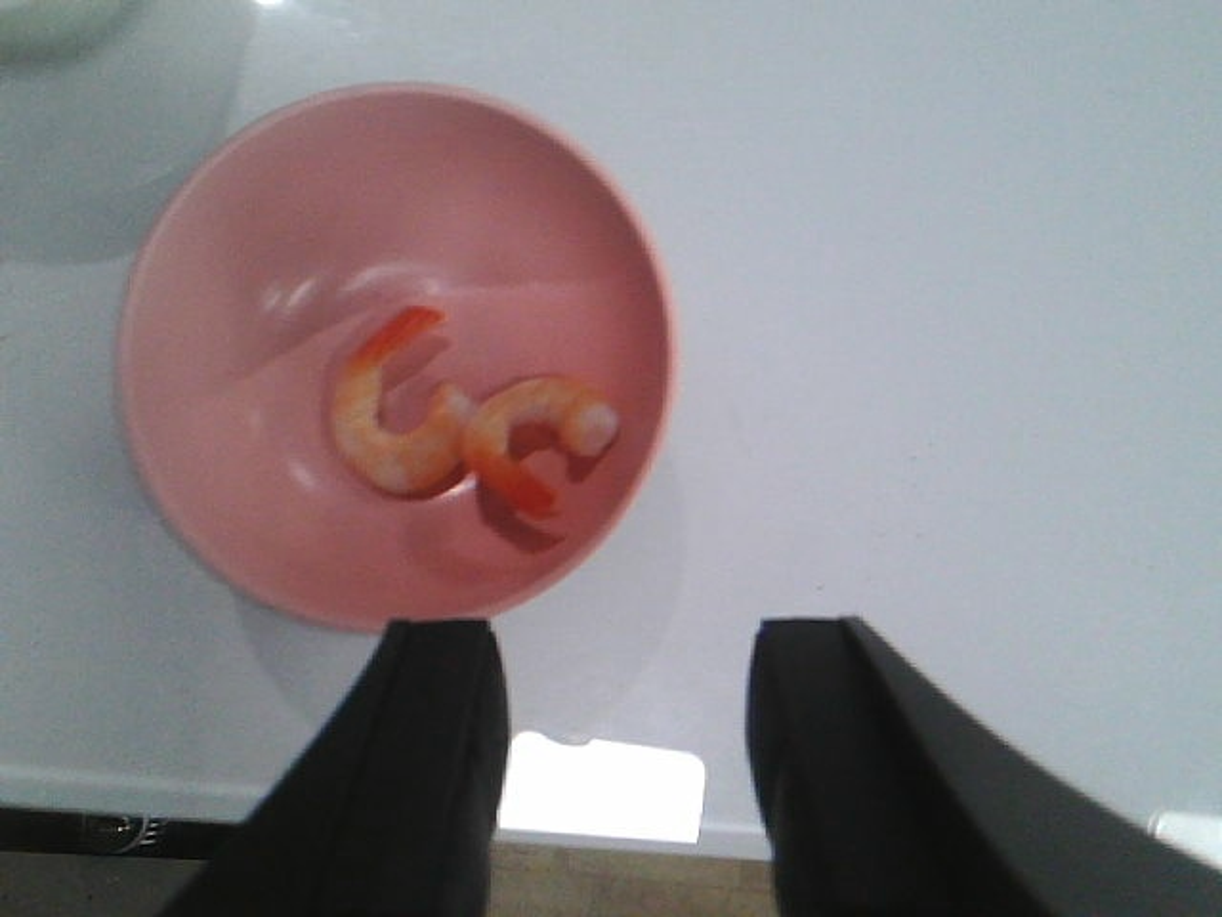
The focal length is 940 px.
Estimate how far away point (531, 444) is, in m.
0.269
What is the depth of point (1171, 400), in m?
0.338
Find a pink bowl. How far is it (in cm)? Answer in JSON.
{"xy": [363, 201], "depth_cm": 26.7}
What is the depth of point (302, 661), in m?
0.279
